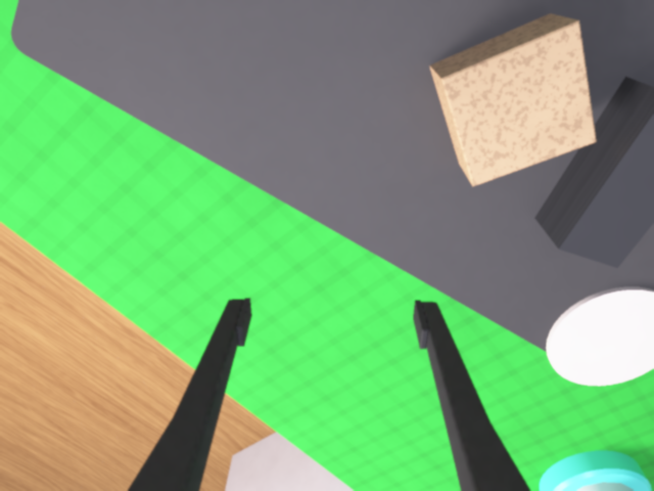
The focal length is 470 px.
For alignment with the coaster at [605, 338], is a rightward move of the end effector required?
yes
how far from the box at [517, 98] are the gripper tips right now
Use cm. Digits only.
13.5
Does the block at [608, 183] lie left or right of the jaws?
right
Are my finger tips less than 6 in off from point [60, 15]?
no
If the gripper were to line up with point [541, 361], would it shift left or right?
right
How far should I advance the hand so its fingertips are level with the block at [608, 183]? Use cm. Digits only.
7.5
